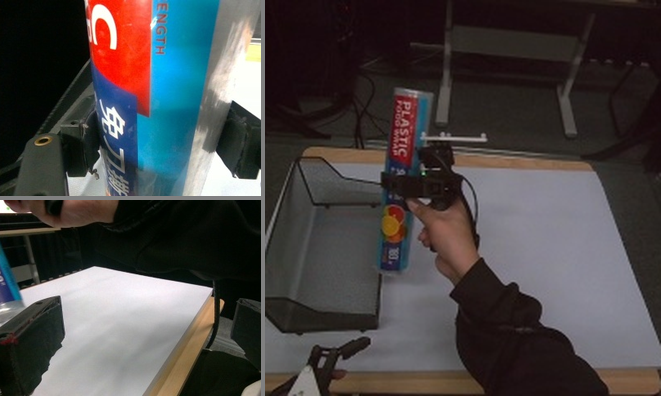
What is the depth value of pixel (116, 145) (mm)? 67 millimeters
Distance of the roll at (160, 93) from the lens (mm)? 51 millimeters
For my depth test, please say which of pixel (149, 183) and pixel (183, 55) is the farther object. Pixel (149, 183)
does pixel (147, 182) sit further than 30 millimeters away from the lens Yes
